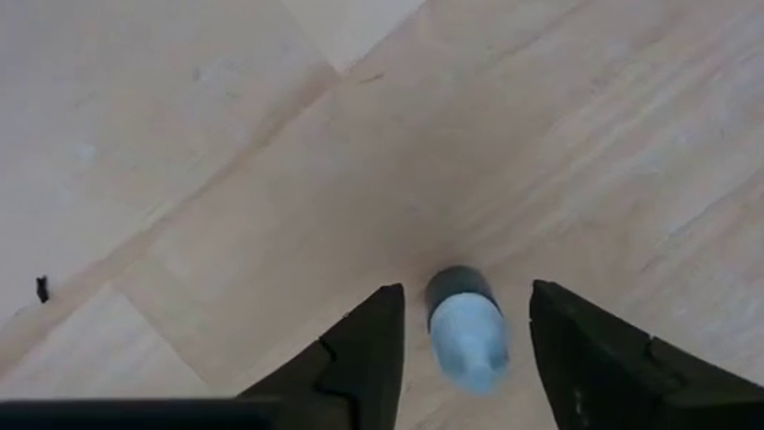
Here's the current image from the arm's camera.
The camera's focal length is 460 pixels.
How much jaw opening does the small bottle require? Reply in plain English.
It's about 0.7 in across.
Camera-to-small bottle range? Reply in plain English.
Approximately 4.3 in.
